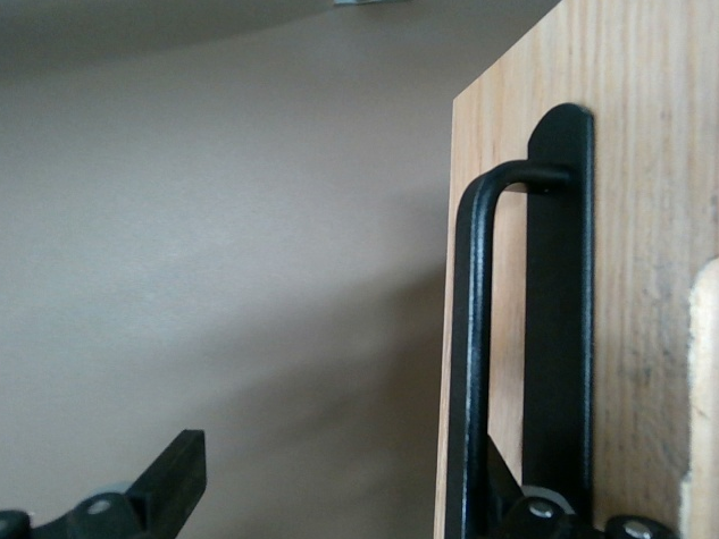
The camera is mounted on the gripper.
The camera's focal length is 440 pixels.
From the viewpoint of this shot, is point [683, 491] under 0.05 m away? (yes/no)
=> No.
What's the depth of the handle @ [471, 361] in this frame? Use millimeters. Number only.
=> 123
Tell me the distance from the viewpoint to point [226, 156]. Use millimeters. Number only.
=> 365
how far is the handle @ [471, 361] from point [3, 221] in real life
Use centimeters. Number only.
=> 36.2
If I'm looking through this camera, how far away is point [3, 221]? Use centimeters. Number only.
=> 32.6
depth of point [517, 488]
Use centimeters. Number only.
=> 11.2
